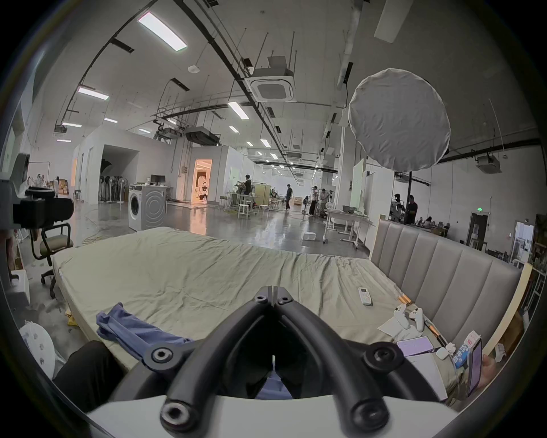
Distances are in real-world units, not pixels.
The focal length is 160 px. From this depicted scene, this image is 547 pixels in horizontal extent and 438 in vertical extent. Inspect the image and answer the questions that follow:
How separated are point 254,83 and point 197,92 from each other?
4680 millimetres

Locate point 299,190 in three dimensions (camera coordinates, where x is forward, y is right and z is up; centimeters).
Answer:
(778.4, 126.7, 140.9)

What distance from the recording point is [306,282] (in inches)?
30.64

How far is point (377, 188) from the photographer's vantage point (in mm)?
3025

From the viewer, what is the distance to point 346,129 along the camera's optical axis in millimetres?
5448

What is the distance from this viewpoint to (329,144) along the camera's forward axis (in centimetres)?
717.8

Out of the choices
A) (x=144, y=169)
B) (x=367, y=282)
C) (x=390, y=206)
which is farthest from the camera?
(x=144, y=169)

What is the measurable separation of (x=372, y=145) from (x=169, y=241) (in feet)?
5.840

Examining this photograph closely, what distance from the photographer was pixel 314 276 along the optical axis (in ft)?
2.791

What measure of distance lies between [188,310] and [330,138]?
835.0 centimetres

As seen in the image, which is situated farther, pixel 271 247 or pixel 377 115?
pixel 271 247

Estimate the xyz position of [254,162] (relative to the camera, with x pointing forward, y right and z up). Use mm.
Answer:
(8074, -1000, 2939)

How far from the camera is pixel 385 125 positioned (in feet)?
2.948

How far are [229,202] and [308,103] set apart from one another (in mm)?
5584

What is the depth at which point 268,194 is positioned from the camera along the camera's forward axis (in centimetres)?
737.0

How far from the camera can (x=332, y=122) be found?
20.791 ft

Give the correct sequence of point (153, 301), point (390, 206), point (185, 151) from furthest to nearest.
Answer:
point (185, 151) > point (390, 206) > point (153, 301)

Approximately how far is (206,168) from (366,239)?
7531 millimetres

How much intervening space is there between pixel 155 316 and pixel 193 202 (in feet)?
26.158

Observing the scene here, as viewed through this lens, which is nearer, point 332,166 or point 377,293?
point 377,293

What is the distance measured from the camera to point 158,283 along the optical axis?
54.3cm

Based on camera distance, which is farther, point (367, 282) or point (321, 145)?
point (321, 145)

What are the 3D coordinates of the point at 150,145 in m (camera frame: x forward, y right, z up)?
(5.623, -5.803, 3.479)
